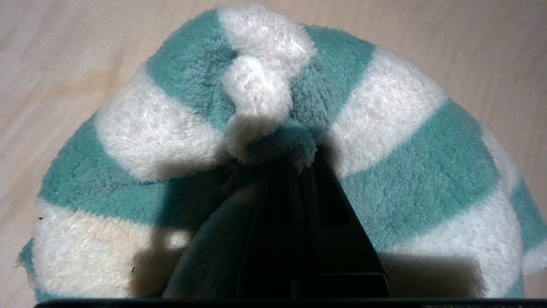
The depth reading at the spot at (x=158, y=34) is 150 millimeters.
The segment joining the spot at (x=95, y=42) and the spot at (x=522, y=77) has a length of 248 millimeters.
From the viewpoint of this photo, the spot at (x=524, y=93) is 165 millimeters away.
